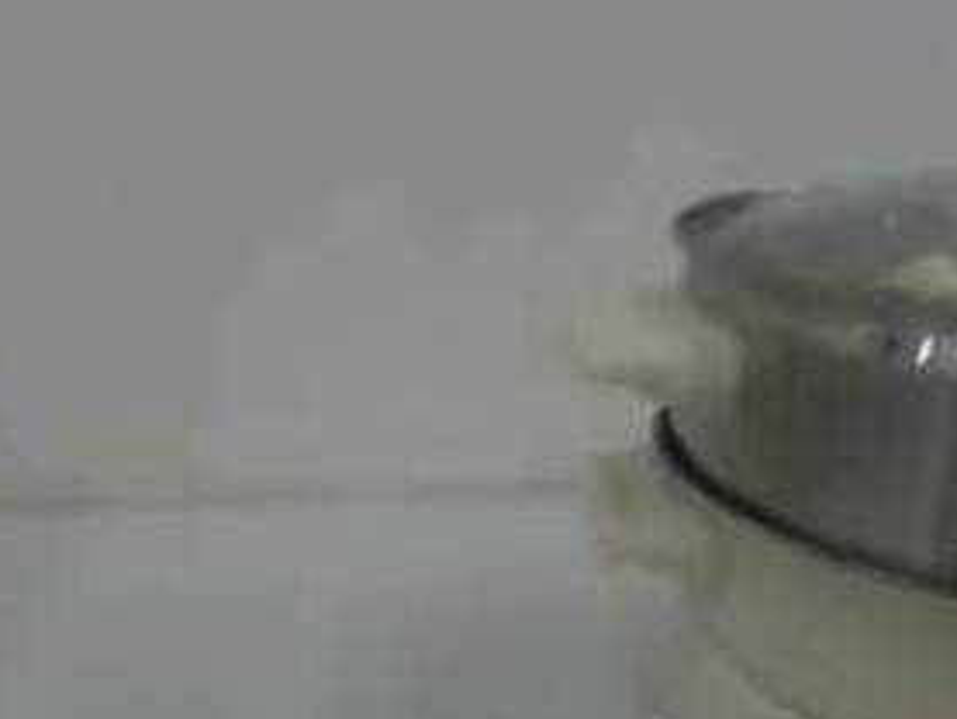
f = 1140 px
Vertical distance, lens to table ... 12 in
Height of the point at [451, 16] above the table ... 11 in
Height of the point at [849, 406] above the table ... 8 in
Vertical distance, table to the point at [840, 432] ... 7 in
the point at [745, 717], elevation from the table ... 3 in
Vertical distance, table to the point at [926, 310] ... 9 in
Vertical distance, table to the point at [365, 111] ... 9 in
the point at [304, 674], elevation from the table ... 0 in
